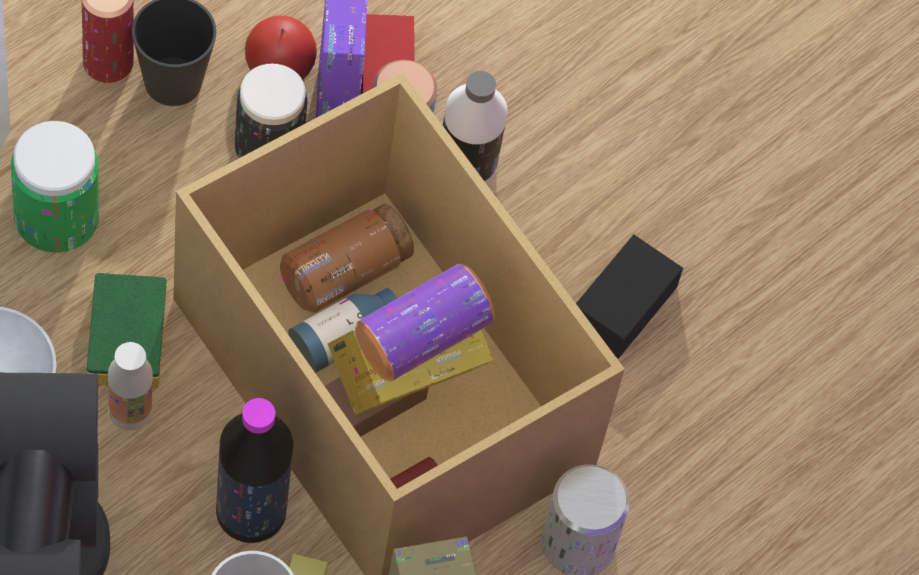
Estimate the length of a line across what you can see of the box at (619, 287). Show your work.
Physical size ≈ 6.8 cm
Edges: (601, 272), (653, 315)
Size in the image = sqrt((653 - 601)^2 + (315 - 272)^2) = 67 px
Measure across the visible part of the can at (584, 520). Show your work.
Physical size ≈ 7.3 cm
Edges: (548, 509), (621, 532)
Size in the image = sqrt((621 - 548)^2 + (532 - 509)^2) = 77 px
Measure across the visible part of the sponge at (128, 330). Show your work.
Physical size ≈ 7.2 cm
Edges: (90, 327), (162, 333)
Size in the image = sqrt((162 - 90)^2 + (333 - 327)^2) = 72 px
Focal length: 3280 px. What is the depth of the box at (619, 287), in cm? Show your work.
Depth = focal length * physical size / size in the image = 3280 * 6.8 / 67 = 332.9 cm
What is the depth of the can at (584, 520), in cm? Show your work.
Depth = focal length * physical size / size in the image = 3280 * 7.3 / 77 = 311.0 cm
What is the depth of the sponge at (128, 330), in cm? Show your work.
Depth = focal length * physical size / size in the image = 3280 * 7.2 / 72 = 328.0 cm
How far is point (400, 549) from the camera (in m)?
3.025
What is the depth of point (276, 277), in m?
3.347
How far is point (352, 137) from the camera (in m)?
3.248
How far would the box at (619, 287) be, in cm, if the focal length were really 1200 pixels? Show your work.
Depth = focal length * physical size / size in the image = 1200 * 6.8 / 67 = 121.8 cm
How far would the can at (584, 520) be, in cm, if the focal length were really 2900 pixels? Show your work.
Depth = focal length * physical size / size in the image = 2900 * 7.3 / 77 = 274.9 cm
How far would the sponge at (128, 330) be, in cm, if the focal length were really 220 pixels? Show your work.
Depth = focal length * physical size / size in the image = 220 * 7.2 / 72 = 22.0 cm
